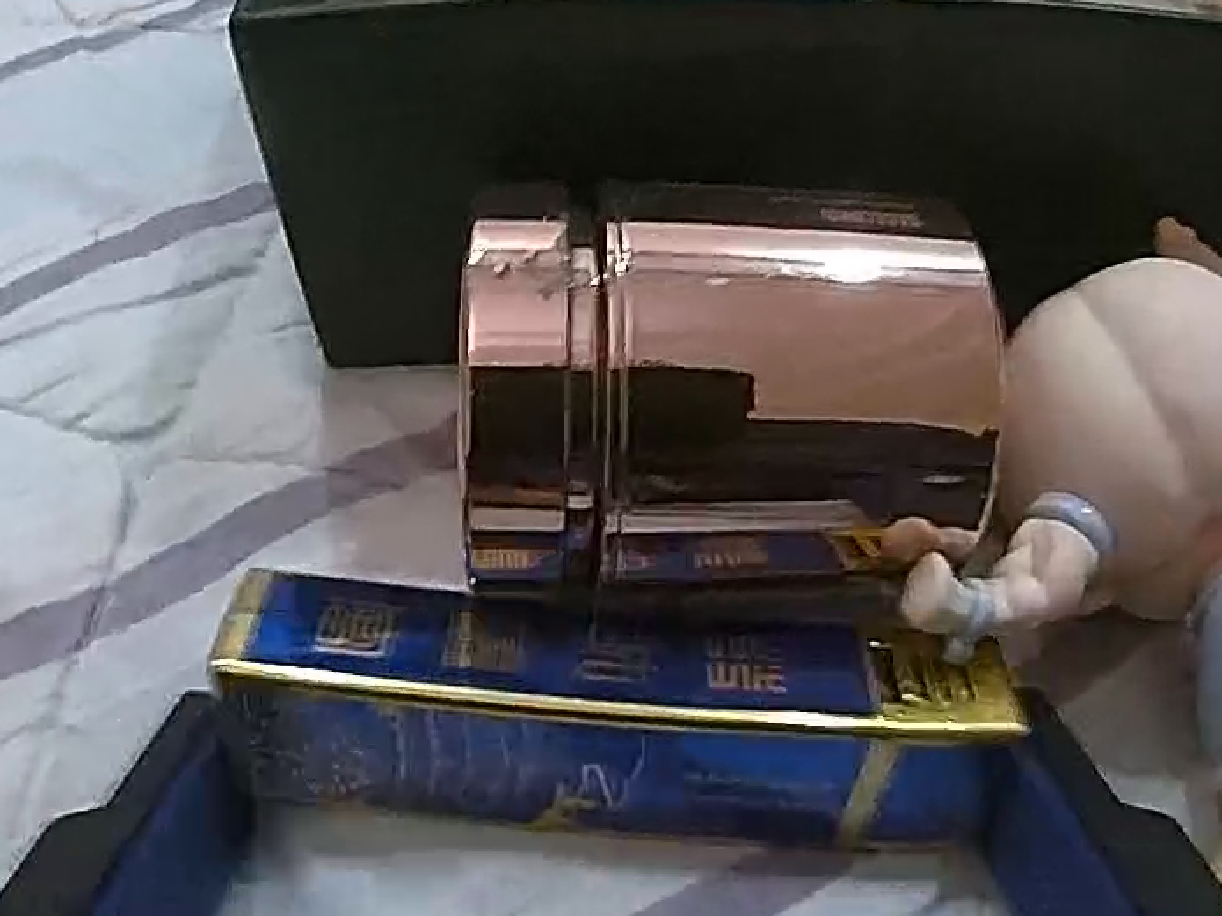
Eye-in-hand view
Input: How wide does the rose-gold tin measure?
[A] 2.5 centimetres
[B] 5.0 centimetres
[C] 10.2 centimetres
Output: [B] 5.0 centimetres
Input: Guess how far the rose-gold tin is from the lens.
[A] 17.7 centimetres
[B] 9.6 centimetres
Output: [B] 9.6 centimetres
Input: What is the depth value of the blue box?
[A] 9.6 centimetres
[B] 18.7 centimetres
Output: [A] 9.6 centimetres
